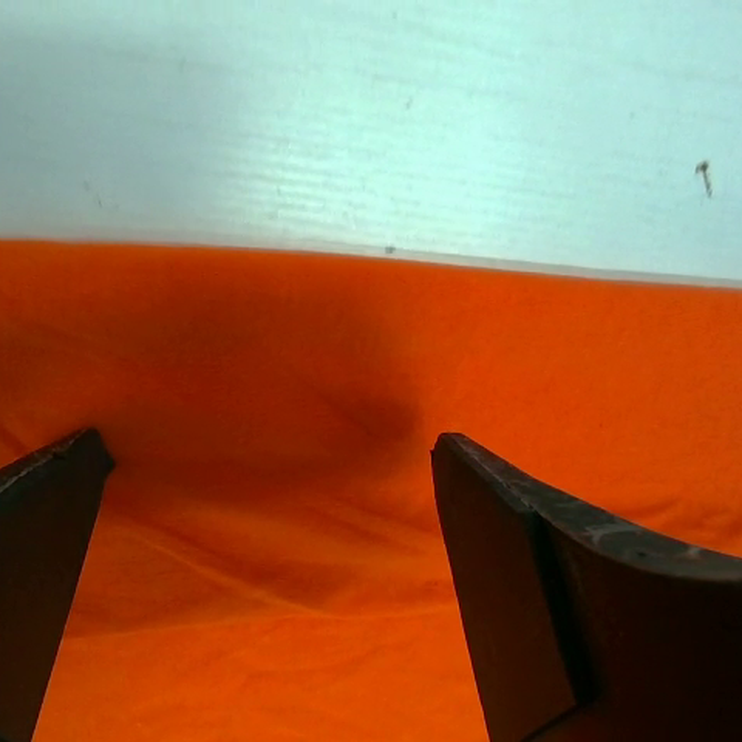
The gripper needs to line up with the orange cloth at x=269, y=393; what side-to-side move does that take?
Right 0.1 centimetres.
